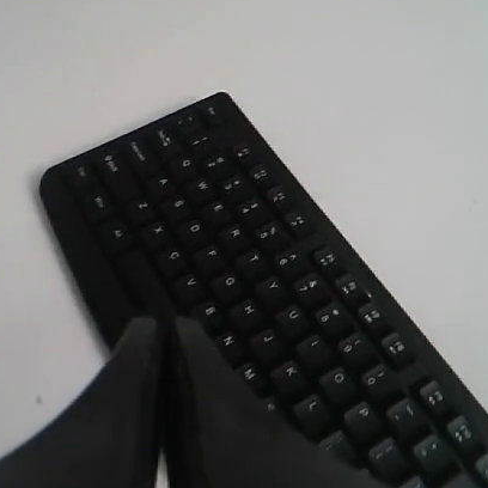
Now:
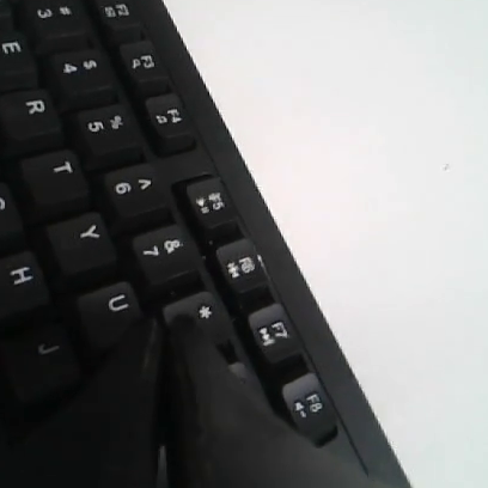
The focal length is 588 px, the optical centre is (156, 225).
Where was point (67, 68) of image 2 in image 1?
[244, 210]
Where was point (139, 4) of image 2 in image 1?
[268, 166]
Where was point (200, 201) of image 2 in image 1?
[322, 259]
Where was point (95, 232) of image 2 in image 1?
[275, 284]
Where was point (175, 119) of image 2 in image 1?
[300, 221]
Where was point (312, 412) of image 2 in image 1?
[397, 349]
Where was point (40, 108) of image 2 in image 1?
[238, 232]
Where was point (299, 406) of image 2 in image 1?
[389, 347]
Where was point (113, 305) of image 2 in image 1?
[291, 315]
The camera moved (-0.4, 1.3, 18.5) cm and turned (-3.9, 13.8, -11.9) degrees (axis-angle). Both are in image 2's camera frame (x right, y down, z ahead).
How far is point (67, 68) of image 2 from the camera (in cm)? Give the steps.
In image 1: (244, 210)
Lens distortion: small
Corrected for the turn = (244, 210) rotated by (3.9, -13.8, 11.9) degrees = (108, 174)
Parallax in y = 174 - 68 = 106 px
Pixels from centre = 174 - 225 = -51 px
Depth = (focal length · move down - pixels from centre · move ahead) / parallax = (588 · 1.3 - (-51) · 18.5) / 106 = (764.4 - (-943.5)) / 106 = 1707.9 / 106 = 16.1 cm
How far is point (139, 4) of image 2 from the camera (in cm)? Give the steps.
In image 1: (268, 166)
Lens distortion: small
Corrected for the turn = (268, 166) rotated by (3.9, -13.8, 11.9) degrees = (140, 136)
Parallax in y = 136 - 4 = 132 px
Pixels from centre = 136 - 225 = -89 px
Depth = (focal length · move down - pixels from centre · move ahead) / parallax = (588 · 1.3 - (-89) · 18.5) / 132 = (764.4 - (-1646.5)) / 132 = 2410.9 / 132 = 18.3 cm
